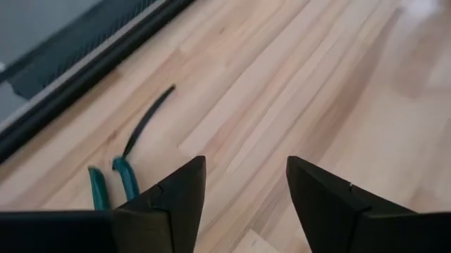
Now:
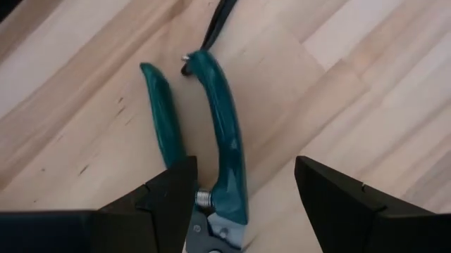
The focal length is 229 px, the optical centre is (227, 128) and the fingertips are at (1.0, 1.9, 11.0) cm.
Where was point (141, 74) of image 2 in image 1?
[88, 172]
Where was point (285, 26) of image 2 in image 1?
[168, 139]
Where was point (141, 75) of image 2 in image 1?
[88, 173]
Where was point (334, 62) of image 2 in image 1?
[196, 153]
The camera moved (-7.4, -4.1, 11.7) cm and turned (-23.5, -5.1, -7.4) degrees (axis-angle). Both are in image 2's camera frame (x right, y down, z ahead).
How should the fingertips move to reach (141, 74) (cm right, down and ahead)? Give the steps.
In image 1: (88, 172)
Lens distortion: small, but the point shifts too little to triangulate reliably
Depth ≈ 13.7 cm
Right of the camera = (x - centre x) * depth / focal length = (141 - 227) * 13.7 / 229 = -5.1 cm
Down from the camera = (y - centre y) * depth / focal length = (74 - 128) * 13.7 / 229 = -3.2 cm
Offset = (right, down, depth) - fingertips = (-5.1, -3.2, 13.7) - (1.0, 1.9, 11.0) = (-6.1, -5.1, 2.7) cm
Between the fingers? no
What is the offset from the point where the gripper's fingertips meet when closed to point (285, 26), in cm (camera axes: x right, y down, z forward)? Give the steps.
In image 1: (168, 139)
Lens distortion: small
Without the rotation = (168, 139) rotated by (23.5, 5.1, 7.4) degrees = (191, 35)
Disparity in x = 191 - 285 = -94 px
Pixels from centre = 191 - 227 = -36 px
Depth = (focal length * move right - pixels from centre * move ahead) / disparity = (229 * (-7.4) - (-36) * 11.7) / (-94) = (-1694.6 - (-421.2)) / (-94) = -1273.4 / (-94) = 13.5 cm
Right of the camera = (x - centre x) * depth / focal length = (285 - 227) * 13.5 / 229 = 3.4 cm
Down from the camera = (y - centre y) * depth / focal length = (26 - 128) * 13.5 / 229 = -6.0 cm
Offset = (right, down, depth) - fingertips = (3.4, -6.0, 13.5) - (1.0, 1.9, 11.0) = (2.4, -7.9, 2.5) cm
Between the fingers? no
